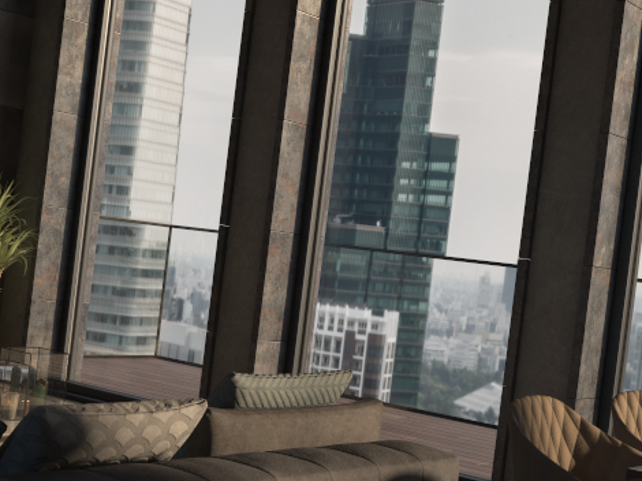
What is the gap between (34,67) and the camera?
7931mm

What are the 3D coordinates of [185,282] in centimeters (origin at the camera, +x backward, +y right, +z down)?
(-733, -82, 25)

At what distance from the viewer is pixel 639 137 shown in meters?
5.54

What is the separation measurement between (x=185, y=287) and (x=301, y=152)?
4.02 feet

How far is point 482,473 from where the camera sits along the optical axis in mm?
5951

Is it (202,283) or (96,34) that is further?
(96,34)

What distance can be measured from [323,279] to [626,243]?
5.96ft

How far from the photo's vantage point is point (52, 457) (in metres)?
2.58

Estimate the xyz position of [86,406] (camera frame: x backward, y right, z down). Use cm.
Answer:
(-270, -52, 37)

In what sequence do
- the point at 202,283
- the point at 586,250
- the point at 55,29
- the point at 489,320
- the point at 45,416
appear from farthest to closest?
the point at 55,29 → the point at 202,283 → the point at 489,320 → the point at 586,250 → the point at 45,416

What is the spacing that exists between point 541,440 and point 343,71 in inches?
161

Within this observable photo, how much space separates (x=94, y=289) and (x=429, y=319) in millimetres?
2567

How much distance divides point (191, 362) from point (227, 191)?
3.72 feet

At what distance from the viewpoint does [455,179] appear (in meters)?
6.20

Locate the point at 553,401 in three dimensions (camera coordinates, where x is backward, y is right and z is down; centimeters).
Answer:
(-300, 59, 40)

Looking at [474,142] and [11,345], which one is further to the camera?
[11,345]

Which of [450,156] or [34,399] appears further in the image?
[450,156]

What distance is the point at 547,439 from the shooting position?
293cm

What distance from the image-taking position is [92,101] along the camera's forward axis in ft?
25.9

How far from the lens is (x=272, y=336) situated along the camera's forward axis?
6.63 metres

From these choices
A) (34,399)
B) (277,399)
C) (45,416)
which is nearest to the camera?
(45,416)

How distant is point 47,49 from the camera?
7871 millimetres

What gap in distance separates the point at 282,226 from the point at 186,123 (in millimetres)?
1189
